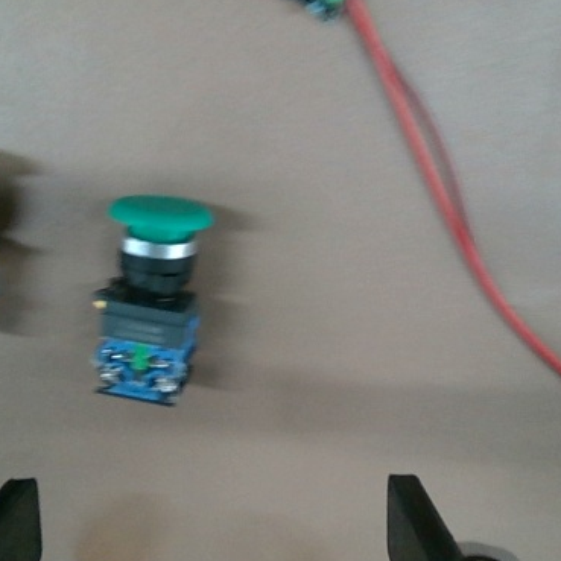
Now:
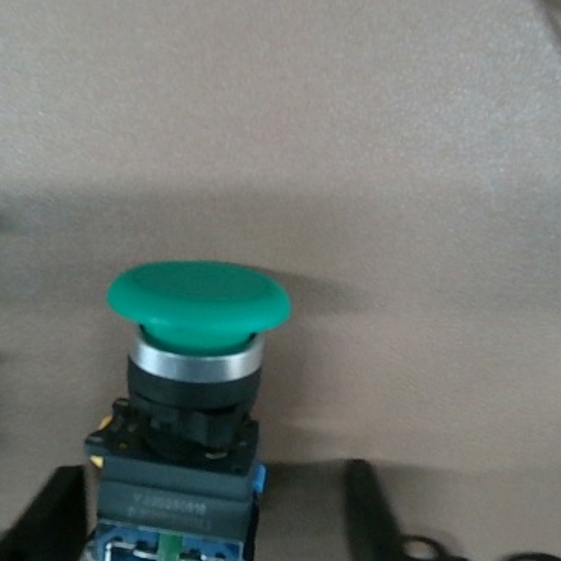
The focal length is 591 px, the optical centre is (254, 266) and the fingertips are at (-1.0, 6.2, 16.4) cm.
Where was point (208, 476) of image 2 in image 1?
[163, 312]
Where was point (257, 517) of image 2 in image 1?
[196, 350]
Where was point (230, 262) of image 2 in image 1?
[183, 197]
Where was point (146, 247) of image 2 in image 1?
[132, 186]
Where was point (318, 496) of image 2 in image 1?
[234, 341]
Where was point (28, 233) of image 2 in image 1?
[60, 176]
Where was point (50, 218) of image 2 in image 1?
[74, 168]
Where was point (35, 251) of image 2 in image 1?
[65, 187]
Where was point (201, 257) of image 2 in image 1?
[165, 193]
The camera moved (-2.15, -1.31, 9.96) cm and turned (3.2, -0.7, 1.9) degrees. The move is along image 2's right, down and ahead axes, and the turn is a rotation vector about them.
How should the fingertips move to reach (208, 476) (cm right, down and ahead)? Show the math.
Match in image 1: (163, 312)
Lens distortion: small
With the camera's turn undone = (163, 312) rotated by (-3.2, 0.7, -1.9) degrees = (172, 348)
Shift in y = 348 - 476 = -128 px
Pixels from centre = 348 - 266 = 82 px
Depth = (focal length * move down - pixels from centre * move ahead) / shift = (591 * (-1.31) - 82 * 9.96) / (-128) = (-774.21 - 816.72) / (-128) = -1590.93 / (-128) = 12.4 cm
Right of the camera = (x - centre x) * depth / focal length = (208 - 254) * 12.4 / 591 = -1.0 cm
Down from the camera = (y - centre y) * depth / focal length = (476 - 266) * 12.4 / 591 = 4.4 cm
Offset = (right, down, depth) - fingertips = (-1.0, 4.4, 12.4) - (-1.0, 6.2, 16.4) = (0.0, -1.8, -4.0) cm
Would the fingertips close on that exact spot? no
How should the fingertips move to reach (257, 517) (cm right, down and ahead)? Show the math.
Match in image 1: (196, 350)
Lens distortion: small
With the camera's turn undone = (196, 350) rotated by (-3.2, 0.7, -1.9) degrees = (206, 386)
Shift in y = 386 - 517 = -131 px
Pixels from centre = 386 - 266 = 120 px
Depth = (focal length * move down - pixels from centre * move ahead) / shift = (591 * (-1.31) - 120 * 9.96) / (-131) = (-774.21 - 1195.2) / (-131) = -1969.41 / (-131) = 15.0 cm
Right of the camera = (x - centre x) * depth / focal length = (257 - 254) * 15.0 / 591 = 0.1 cm
Down from the camera = (y - centre y) * depth / focal length = (517 - 266) * 15.0 / 591 = 6.4 cm
Offset = (right, down, depth) - fingertips = (0.1, 6.4, 15.0) - (-1.0, 6.2, 16.4) = (1.1, 0.2, -1.4) cm
Would the fingertips close on that exact spot? yes
